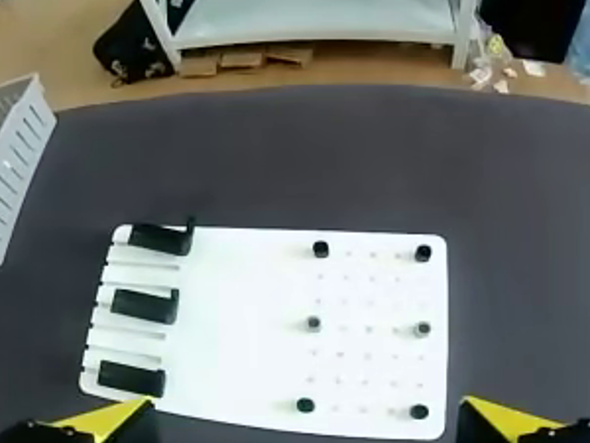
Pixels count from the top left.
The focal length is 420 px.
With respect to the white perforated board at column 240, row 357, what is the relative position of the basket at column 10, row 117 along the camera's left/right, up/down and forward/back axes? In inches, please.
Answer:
Left: 11.5 in, up: 9.3 in, forward: 2.0 in
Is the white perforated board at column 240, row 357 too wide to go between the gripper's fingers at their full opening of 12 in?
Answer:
No
